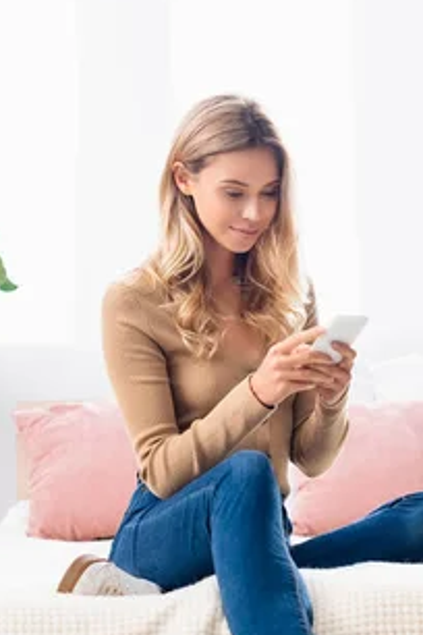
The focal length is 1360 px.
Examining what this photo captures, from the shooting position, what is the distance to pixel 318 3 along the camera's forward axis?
11.7 ft

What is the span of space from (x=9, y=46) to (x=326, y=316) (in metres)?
1.12

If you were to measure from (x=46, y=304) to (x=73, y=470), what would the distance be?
77cm

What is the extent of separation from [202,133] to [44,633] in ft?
2.56

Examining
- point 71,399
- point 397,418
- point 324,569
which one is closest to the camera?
point 324,569

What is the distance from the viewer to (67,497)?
2906 millimetres

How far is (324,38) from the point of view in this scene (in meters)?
3.58

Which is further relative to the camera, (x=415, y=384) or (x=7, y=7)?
(x=7, y=7)

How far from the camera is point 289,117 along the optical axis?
3567mm

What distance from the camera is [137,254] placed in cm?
355

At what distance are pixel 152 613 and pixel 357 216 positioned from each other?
80.1 inches

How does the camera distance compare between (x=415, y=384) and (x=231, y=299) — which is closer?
(x=231, y=299)

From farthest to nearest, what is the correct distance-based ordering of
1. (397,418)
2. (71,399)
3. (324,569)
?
(71,399)
(397,418)
(324,569)

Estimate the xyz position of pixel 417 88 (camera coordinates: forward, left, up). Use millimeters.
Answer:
(3509, -540, 600)

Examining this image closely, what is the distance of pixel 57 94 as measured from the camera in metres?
3.63

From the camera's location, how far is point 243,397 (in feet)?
5.91

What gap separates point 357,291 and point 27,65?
107 centimetres

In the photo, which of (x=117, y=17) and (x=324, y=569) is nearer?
(x=324, y=569)

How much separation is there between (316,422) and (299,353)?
32 centimetres

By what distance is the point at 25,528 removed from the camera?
301 cm

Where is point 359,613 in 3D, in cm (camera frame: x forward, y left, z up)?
(160, -17, -35)

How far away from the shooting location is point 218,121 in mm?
2011

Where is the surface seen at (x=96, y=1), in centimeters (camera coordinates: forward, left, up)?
(357, 30, 84)
